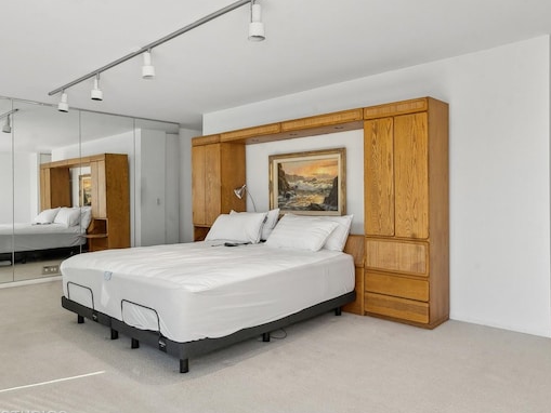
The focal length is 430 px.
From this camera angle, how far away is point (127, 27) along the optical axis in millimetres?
3313

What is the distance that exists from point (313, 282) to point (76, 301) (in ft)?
6.99

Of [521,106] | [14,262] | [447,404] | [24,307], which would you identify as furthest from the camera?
[14,262]

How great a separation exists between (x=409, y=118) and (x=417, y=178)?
0.55m

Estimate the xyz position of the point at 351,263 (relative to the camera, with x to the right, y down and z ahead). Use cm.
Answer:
(74, 56, 428)

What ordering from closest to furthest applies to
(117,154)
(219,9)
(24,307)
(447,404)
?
1. (447,404)
2. (219,9)
3. (24,307)
4. (117,154)

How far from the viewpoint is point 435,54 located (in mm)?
4085

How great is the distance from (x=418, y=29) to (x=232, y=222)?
287 centimetres

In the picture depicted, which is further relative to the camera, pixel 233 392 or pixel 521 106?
pixel 521 106

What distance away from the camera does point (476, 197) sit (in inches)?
159

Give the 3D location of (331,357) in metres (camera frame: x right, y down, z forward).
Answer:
(0.41, 1.11, 3.19)

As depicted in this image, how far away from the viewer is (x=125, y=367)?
9.75 ft

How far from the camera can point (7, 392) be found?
2.55 metres

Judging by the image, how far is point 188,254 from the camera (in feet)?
13.3

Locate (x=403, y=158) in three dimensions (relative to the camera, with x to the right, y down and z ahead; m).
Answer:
(1.15, -0.44, 3.98)

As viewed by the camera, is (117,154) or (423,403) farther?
(117,154)

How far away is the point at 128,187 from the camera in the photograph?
23.1 feet

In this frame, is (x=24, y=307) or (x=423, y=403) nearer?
(x=423, y=403)

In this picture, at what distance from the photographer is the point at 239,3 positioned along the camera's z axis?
2.91 metres

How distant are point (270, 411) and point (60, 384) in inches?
53.6

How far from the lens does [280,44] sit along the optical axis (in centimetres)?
379

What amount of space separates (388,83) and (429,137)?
1035mm

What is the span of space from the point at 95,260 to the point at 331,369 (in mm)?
2180
